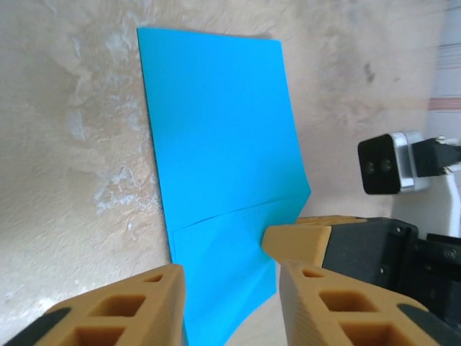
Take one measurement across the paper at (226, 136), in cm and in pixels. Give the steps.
Real span: about 18.8 cm
Endpoints: (211, 34), (253, 309)
Span in the image = sqrt((253 - 211)^2 + (309 - 34)^2) = 278 px
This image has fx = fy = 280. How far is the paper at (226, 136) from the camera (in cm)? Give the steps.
Depth = focal length * real span / span in the image = 280 * 18.8 / 278 = 18.9 cm
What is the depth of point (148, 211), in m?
0.141
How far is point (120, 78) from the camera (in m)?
0.122
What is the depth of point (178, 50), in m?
0.139
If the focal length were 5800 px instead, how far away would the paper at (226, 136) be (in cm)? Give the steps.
Depth = focal length * real span / span in the image = 5800 * 18.8 / 278 = 392.2 cm
